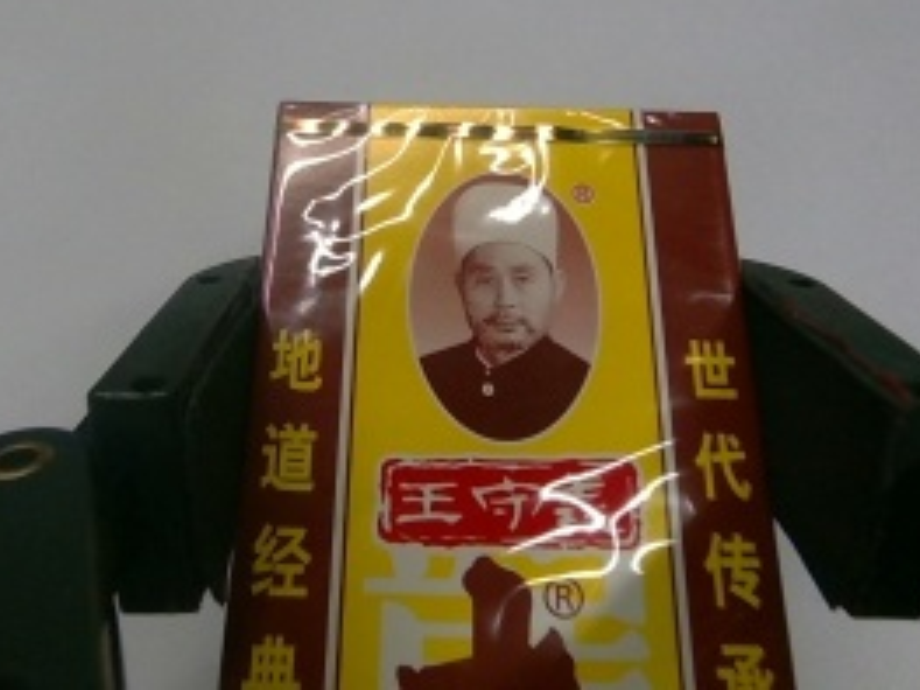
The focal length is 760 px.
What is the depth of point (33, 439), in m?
0.07
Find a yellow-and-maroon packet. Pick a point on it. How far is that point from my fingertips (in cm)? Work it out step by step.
Where the fingertips would meet: pixel (484, 320), depth ≈ 11.4 cm
Yellow-and-maroon packet: pixel (508, 534), depth ≈ 7.6 cm
Ahead = object depth − fingertip depth = 7.6 − 11.4 = -3.8 cm
Right of the fingertips ≈ -0.1 cm
Down from the fingertips ≈ 1.9 cm
Straight-line distance = √(ahead² + right² + down²) = √((-3.8)² + (-0.1)² + 1.9²) = 4.2 cm
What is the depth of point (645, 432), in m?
0.08
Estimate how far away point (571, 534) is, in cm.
7.6
